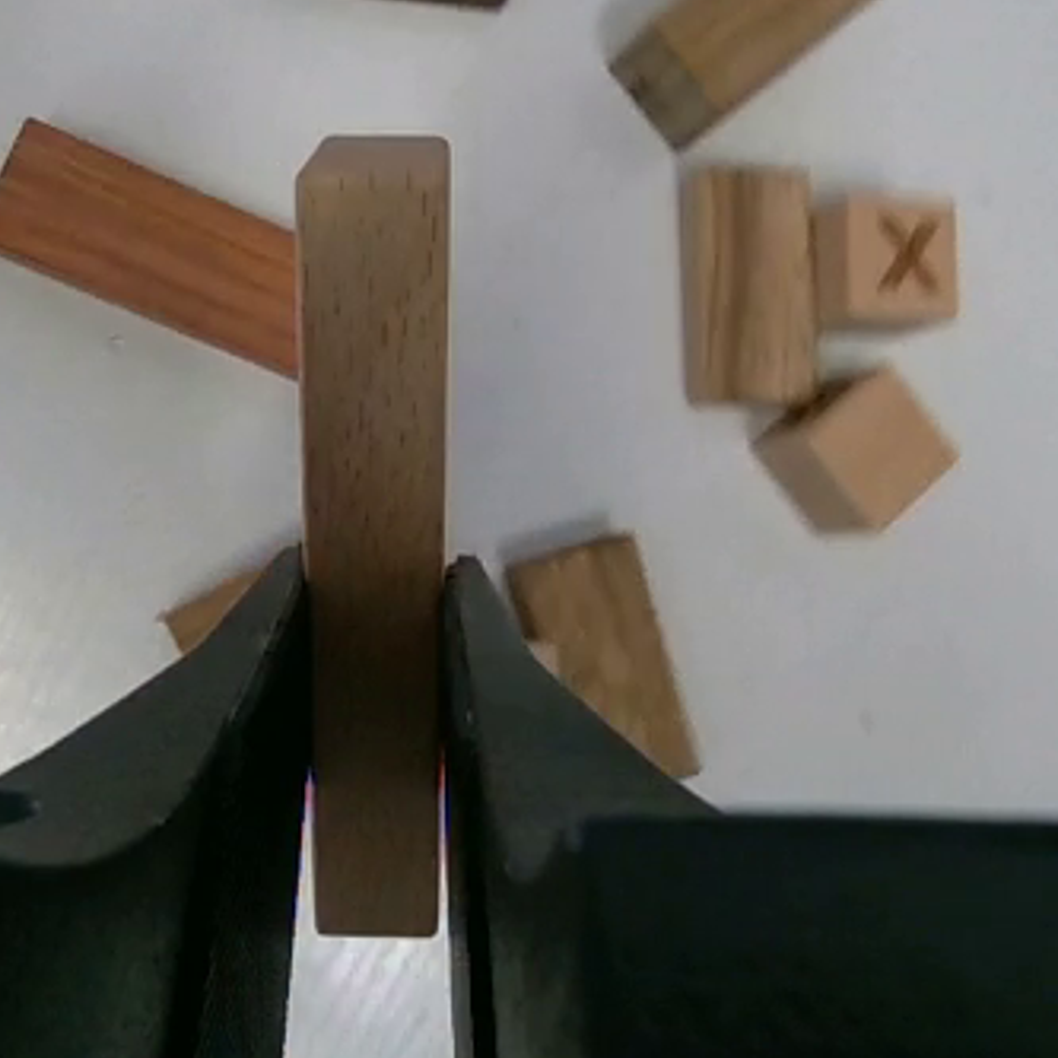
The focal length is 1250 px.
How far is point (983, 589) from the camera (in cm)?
33.0
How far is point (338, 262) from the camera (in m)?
0.12
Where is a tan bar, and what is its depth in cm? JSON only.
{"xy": [376, 360], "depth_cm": 12.4}
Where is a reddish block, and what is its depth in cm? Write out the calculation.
Position in the image: (131, 243)
Endpoints: (130, 309), (182, 187)
Size in pixels = √((182 - 130)² + (309 - 187)²) = 133 px
Real size ≈ 3.0 cm
Distance = focal length × real size / size in pixels = 1250 × 3.0 / 133 = 28.2 cm
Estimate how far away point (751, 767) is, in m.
0.31
